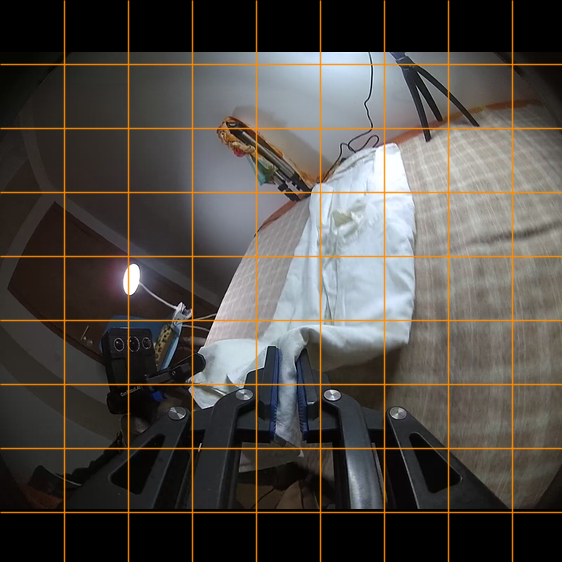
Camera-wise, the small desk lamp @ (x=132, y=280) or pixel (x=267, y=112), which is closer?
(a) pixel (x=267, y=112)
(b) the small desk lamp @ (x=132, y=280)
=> (a) pixel (x=267, y=112)
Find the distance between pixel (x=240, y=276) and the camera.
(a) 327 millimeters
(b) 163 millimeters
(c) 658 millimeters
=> (c) 658 millimeters
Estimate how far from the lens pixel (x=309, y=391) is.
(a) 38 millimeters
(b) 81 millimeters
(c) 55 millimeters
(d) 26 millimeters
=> (b) 81 millimeters
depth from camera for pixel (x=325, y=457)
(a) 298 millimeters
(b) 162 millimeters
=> (b) 162 millimeters
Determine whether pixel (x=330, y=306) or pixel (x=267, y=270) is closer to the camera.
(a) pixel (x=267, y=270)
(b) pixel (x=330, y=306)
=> (b) pixel (x=330, y=306)
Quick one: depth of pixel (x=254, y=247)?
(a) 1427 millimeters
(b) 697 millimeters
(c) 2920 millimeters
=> (b) 697 millimeters
